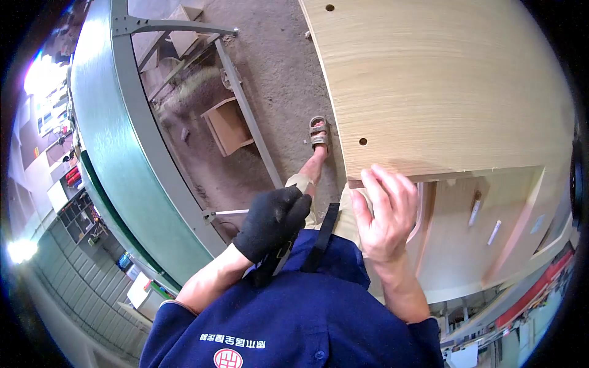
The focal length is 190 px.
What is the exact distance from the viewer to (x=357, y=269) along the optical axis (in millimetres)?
404

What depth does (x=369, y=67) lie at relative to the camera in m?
0.187

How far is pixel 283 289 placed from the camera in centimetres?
27.1

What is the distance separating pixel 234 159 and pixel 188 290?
4.322 feet

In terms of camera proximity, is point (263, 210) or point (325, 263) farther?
point (325, 263)

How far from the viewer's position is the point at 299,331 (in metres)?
0.176

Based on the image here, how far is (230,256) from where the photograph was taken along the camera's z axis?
0.257m

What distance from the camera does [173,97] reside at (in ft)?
4.058

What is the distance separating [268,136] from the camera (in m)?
1.275

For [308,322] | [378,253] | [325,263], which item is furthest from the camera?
[325,263]

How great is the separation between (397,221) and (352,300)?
0.477 feet

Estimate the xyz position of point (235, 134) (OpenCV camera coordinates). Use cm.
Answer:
(-37.4, -30.1, 109.3)

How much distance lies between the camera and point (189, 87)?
1163mm

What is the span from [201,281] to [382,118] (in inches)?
14.57

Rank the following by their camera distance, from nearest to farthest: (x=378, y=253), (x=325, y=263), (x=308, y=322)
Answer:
(x=308, y=322) < (x=378, y=253) < (x=325, y=263)

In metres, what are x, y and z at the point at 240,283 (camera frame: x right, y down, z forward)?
(-0.092, 0.164, 0.271)

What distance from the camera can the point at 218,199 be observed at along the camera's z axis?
176.0 centimetres

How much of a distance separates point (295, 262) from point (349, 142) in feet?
0.940

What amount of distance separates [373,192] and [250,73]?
1.144 m

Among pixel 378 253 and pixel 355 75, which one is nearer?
pixel 355 75

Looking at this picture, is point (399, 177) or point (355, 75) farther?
point (399, 177)

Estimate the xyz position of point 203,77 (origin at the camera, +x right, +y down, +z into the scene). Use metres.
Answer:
(-0.678, -0.774, 1.100)

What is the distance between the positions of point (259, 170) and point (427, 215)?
1.248 metres
